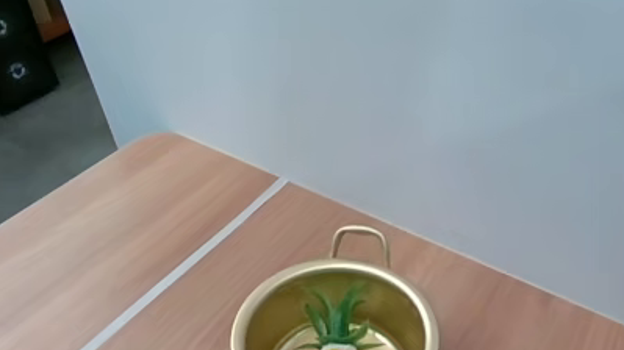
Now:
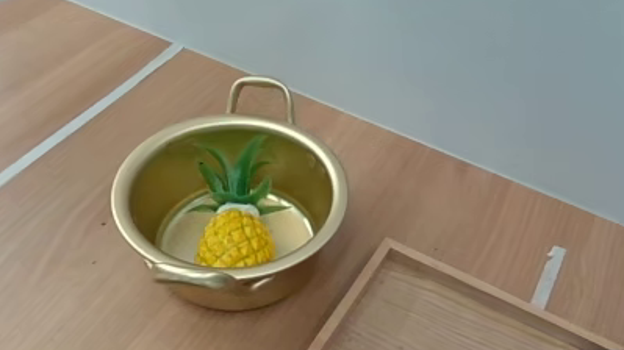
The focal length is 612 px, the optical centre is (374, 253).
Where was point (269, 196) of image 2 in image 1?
[366, 333]
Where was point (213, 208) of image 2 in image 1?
[316, 347]
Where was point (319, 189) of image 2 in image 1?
[412, 327]
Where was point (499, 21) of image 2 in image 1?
[580, 176]
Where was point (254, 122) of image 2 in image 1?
[353, 266]
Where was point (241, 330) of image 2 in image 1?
out of view
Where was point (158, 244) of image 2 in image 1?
out of view
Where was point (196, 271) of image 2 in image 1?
out of view
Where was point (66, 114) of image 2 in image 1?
[188, 248]
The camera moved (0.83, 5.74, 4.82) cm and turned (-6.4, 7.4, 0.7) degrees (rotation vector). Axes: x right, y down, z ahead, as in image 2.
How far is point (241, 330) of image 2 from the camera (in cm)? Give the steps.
Same point in image 1: out of view, so can't triangulate
Depth ~ 44.8 cm
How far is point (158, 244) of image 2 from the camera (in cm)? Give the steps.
Same point in image 1: out of view, so can't triangulate
Depth ~ 47.2 cm
